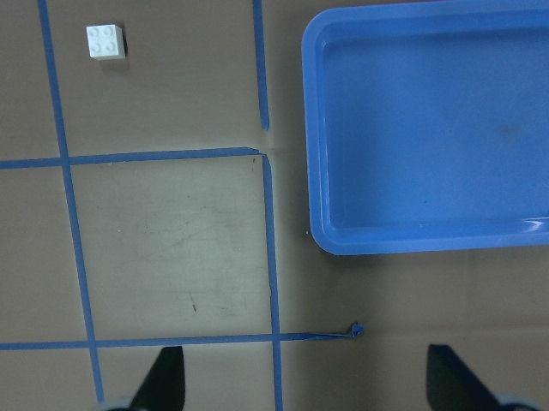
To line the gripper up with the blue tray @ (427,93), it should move 0.16m to the right and 0.15m up.
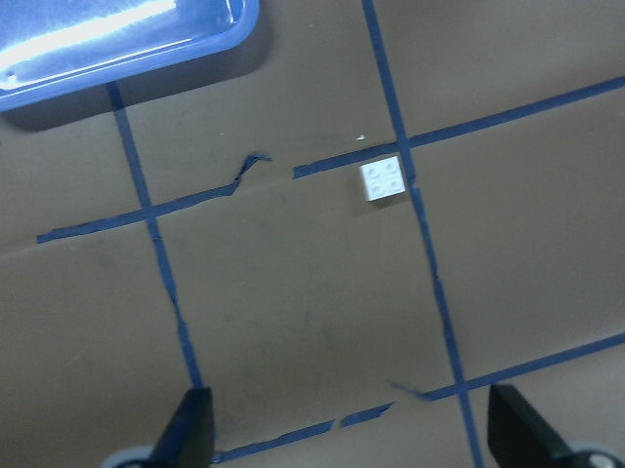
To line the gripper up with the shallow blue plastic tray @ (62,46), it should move 0.23m to the left and 0.20m up.
